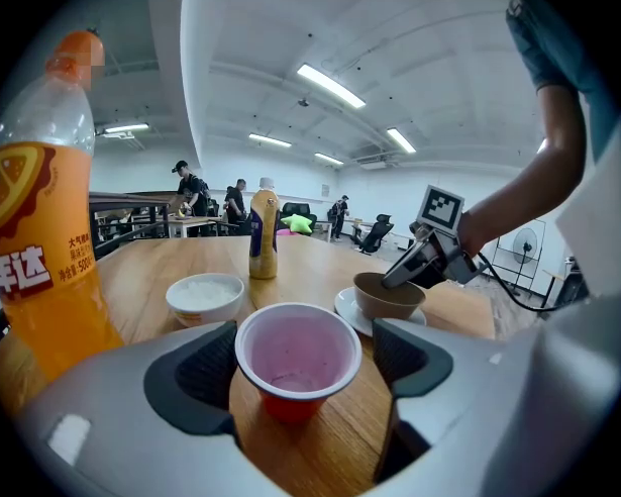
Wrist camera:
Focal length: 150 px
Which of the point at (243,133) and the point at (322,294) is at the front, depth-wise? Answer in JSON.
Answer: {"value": "point at (322,294)"}
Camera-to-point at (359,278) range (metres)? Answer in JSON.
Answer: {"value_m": 0.27}
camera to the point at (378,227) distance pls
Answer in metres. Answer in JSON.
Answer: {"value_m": 2.79}
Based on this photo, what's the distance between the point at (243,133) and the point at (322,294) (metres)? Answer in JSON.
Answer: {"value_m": 5.88}
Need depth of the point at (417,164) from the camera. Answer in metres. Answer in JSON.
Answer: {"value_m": 3.94}
